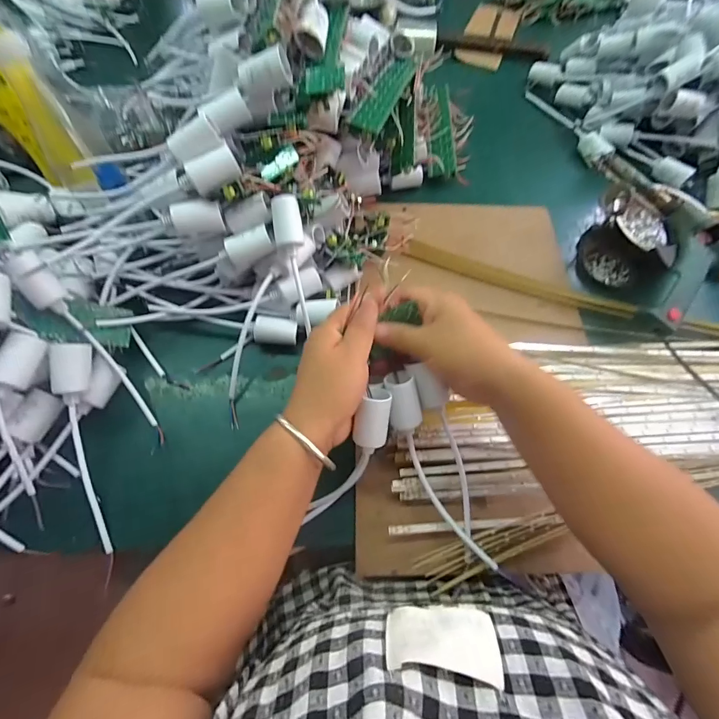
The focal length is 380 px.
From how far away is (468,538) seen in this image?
12.47 inches

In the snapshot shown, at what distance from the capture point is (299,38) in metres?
0.372

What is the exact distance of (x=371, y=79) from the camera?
0.446 meters

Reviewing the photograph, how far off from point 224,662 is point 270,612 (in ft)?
0.354

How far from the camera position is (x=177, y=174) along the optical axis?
34.2 cm

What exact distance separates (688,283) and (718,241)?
5.6cm

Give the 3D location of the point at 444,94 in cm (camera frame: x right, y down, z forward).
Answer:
(13.1, -40.7, 58.0)

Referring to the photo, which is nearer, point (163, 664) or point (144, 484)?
point (163, 664)

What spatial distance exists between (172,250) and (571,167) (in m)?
0.574

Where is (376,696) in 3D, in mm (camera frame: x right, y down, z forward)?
(8, 149, 166)

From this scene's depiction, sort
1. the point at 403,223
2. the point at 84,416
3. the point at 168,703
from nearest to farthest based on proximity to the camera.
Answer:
the point at 168,703 → the point at 84,416 → the point at 403,223

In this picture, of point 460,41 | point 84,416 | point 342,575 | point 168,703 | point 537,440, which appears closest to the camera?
point 168,703

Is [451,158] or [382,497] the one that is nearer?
[382,497]

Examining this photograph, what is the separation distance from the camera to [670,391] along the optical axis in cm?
38.3

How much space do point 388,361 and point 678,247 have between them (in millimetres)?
346

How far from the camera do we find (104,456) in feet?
1.157

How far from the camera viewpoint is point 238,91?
34.7 centimetres

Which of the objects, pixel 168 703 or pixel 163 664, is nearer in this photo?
pixel 168 703

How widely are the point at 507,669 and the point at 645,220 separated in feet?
1.776

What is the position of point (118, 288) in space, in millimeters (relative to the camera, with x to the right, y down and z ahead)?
(-260, -77, 408)

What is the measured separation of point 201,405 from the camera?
389 millimetres

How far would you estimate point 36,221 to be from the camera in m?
0.381

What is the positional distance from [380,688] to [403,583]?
0.170 m
